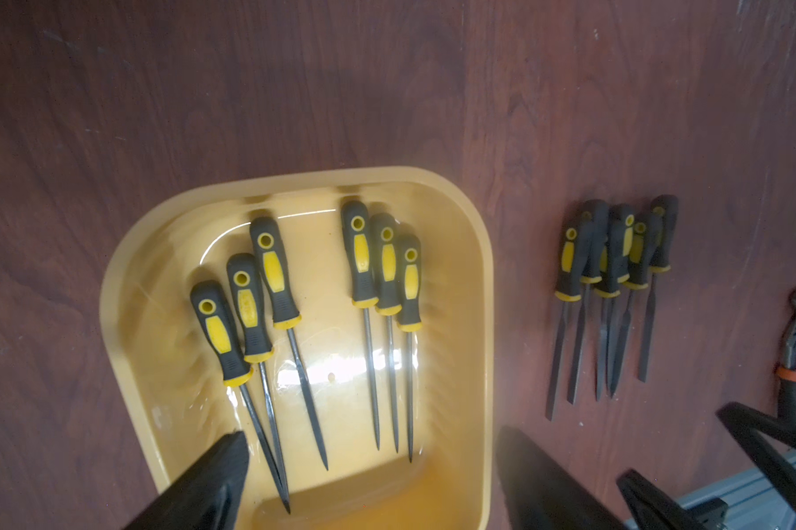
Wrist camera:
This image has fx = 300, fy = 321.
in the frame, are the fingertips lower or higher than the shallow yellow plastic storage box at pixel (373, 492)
Higher.
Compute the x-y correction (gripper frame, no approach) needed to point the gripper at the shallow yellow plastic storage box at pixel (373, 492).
Left 1 mm; down 164 mm.
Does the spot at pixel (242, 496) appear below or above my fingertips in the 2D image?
Below.
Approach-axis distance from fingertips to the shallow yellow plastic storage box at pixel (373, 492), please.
About 73 mm.
